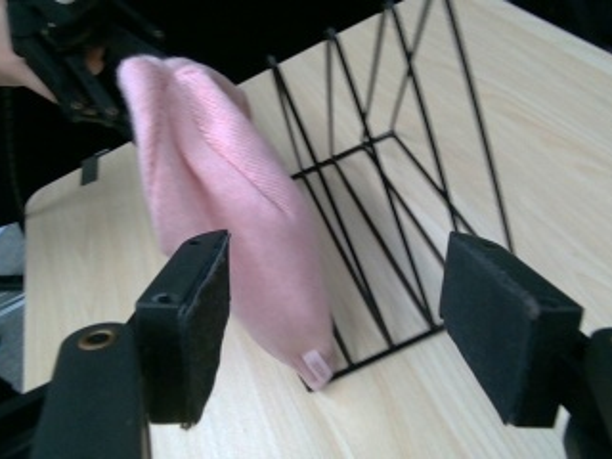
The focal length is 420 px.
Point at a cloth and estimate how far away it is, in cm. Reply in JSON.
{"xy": [218, 186], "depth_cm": 18.8}
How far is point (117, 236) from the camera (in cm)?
41.7
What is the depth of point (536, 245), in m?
0.302
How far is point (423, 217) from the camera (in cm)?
33.9
